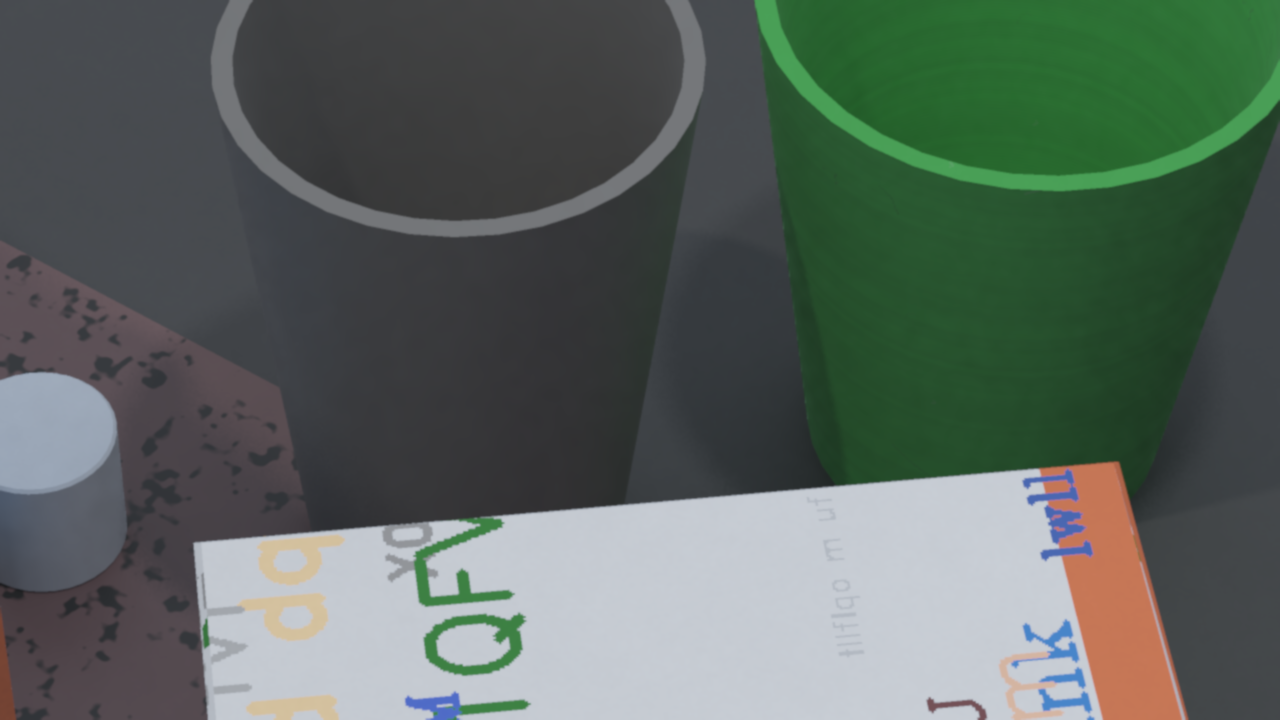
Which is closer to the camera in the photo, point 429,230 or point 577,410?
point 429,230

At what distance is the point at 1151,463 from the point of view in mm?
705

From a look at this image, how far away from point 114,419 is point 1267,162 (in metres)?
0.208

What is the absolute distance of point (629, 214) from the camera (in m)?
0.613

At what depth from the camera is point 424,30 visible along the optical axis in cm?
65.9

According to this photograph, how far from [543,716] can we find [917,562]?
1.74 inches

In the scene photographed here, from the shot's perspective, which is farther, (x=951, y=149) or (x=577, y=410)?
(x=951, y=149)

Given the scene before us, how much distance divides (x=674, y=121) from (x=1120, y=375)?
0.292 feet

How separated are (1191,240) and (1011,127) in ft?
0.237

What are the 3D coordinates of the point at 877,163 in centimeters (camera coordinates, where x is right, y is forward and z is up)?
(3.4, 62.6, 2.8)

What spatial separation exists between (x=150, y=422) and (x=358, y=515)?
60 mm

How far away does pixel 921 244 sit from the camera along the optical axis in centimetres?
63.5

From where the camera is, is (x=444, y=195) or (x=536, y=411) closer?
(x=536, y=411)

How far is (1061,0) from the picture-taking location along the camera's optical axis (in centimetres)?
69.0

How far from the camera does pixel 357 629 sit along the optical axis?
45.7cm

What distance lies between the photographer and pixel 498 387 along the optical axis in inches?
24.77

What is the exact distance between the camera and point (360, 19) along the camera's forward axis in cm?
65.3

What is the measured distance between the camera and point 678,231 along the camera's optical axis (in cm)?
74.1

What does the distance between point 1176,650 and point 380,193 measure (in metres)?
0.141

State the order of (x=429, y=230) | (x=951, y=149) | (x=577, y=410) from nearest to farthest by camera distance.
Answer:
(x=429, y=230) → (x=577, y=410) → (x=951, y=149)

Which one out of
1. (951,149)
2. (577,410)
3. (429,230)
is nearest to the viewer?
(429,230)

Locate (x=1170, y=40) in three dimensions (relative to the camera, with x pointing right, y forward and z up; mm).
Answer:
(82, 683, 49)

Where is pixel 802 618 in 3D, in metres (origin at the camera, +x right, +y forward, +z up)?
(0.017, 0.459, -0.027)
